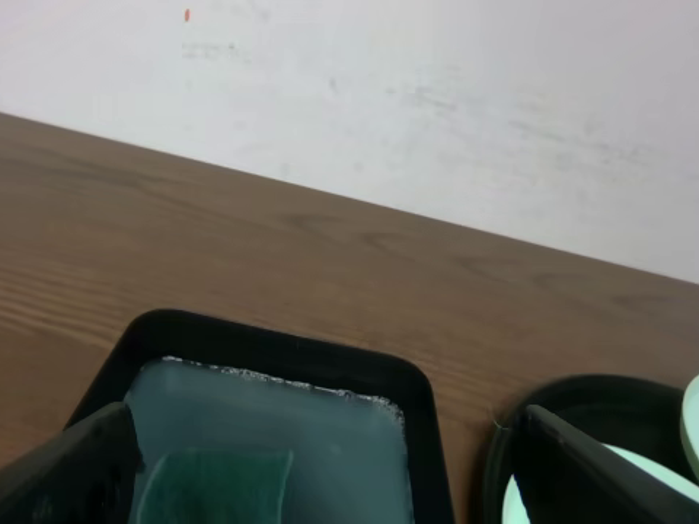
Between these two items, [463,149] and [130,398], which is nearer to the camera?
[130,398]

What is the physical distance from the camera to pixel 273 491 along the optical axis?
22.5cm

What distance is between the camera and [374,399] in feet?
1.05

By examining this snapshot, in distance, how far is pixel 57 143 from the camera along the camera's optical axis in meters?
0.55

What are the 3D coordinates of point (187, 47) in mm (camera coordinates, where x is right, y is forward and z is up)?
(-191, 543, 252)

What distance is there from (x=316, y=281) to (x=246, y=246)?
0.08 metres

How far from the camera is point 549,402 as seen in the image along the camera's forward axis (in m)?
0.36

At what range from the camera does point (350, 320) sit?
402 millimetres

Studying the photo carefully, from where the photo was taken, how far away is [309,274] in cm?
44.8

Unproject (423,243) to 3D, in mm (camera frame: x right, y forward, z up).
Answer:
(86, 565, 21)

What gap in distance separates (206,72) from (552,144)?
428 millimetres

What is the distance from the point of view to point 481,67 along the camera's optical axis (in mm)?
546

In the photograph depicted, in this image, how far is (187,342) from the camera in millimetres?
303

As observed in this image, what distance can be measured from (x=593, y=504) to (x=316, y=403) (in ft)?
0.82

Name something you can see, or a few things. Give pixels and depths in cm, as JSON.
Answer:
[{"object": "pale wall", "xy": [439, 88], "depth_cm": 55.7}, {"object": "dark-green rectangular tray", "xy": [280, 366], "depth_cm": 31.1}, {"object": "folded cloth", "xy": [213, 488], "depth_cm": 21.9}]

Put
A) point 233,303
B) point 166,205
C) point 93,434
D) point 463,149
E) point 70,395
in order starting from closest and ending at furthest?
point 93,434
point 70,395
point 233,303
point 166,205
point 463,149

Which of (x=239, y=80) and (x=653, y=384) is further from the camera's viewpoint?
(x=239, y=80)

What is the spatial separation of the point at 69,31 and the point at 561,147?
606mm
